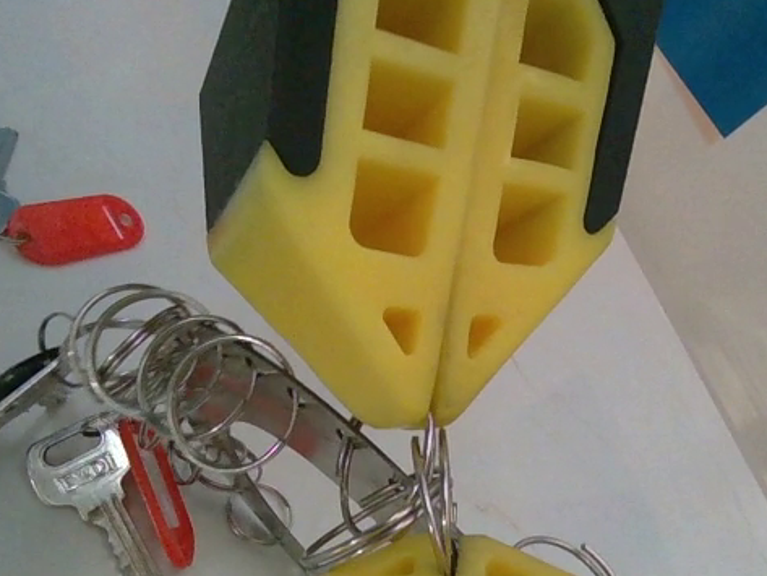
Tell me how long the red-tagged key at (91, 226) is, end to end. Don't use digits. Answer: Two inches.
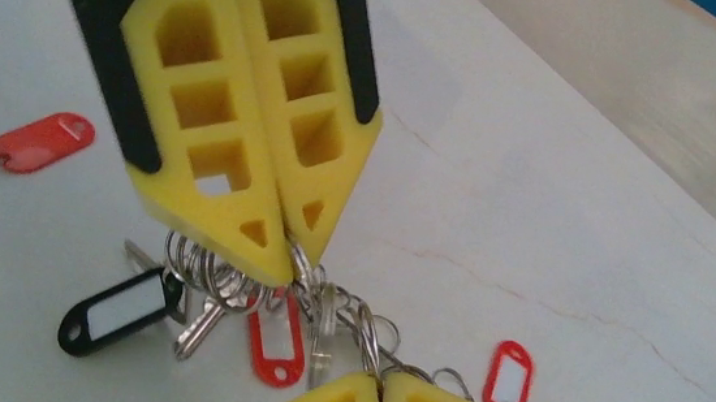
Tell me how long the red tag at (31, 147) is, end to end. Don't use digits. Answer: Two inches.
